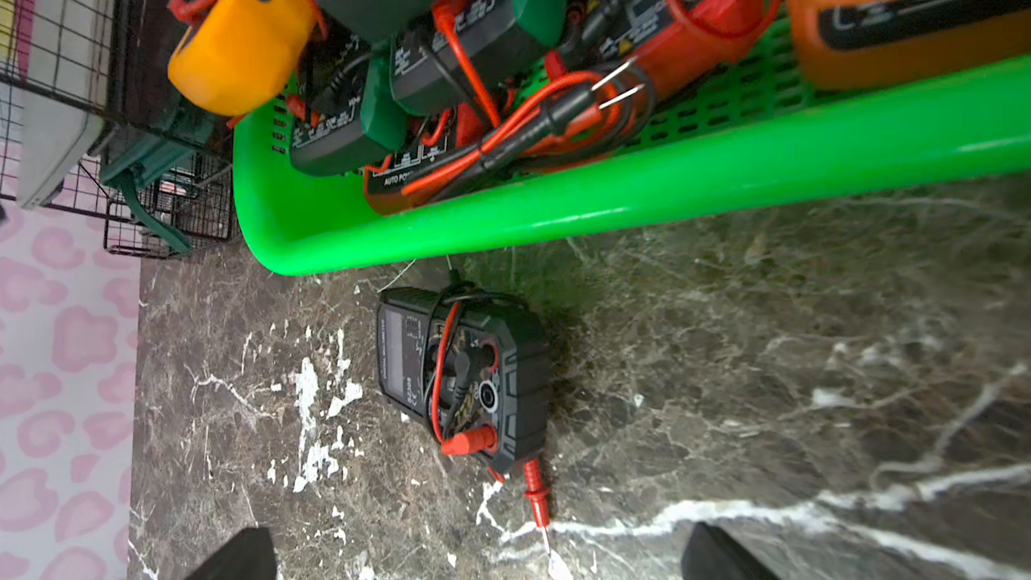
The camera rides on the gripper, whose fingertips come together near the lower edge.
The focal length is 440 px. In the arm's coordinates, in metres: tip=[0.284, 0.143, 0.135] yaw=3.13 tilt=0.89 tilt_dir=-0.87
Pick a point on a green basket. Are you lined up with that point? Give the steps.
Green basket: at (762, 143)
Spot straight below the gripper: (657, 469)
Offset right in the picture ≈ 0.056 m
Offset up in the picture ≈ 0.080 m
Picture right, in the arm's axes = (cos(yaw), sin(yaw)) = (cos(3.13), sin(3.13)) = (-1.000, 0.012)
Picture up, in the arm's axes = (-sin(yaw), cos(yaw)) = (-0.012, -1.000)
Move = offset right × picture right + offset up × picture up = 0.056 × (-1.000, 0.012) + 0.080 × (-0.012, -1.000) = (-0.057, -0.079) m
Target = tip + move = (0.284, 0.143) + (-0.057, -0.079) = (0.227, 0.064) m
Length of the move = √((-0.057)² + (-0.079)²) = 0.097 m
Lined up (within 0.02 m)? 0.097 ≥ 0.02, so no
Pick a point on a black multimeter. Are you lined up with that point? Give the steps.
Black multimeter: at (501, 390)
Spot straight below the gripper: (657, 469)
Offset right in the picture ≈ -0.044 m
Offset up in the picture ≈ 0.030 m
Picture right, in the arm's axes = (cos(yaw), sin(yaw)) = (cos(3.13), sin(3.13)) = (-1.000, 0.012)
Picture up, in the arm's axes = (-sin(yaw), cos(yaw)) = (-0.012, -1.000)
Move = offset right × picture right + offset up × picture up = -0.044 × (-1.000, 0.012) + 0.030 × (-0.012, -1.000) = (0.044, -0.031) m
Target = tip + move = (0.284, 0.143) + (0.044, -0.031) = (0.328, 0.112) m
Length of the move = √(0.044² + (-0.031)²) = 0.054 m
Lined up (within 0.02 m)? 0.054 ≥ 0.02, so no
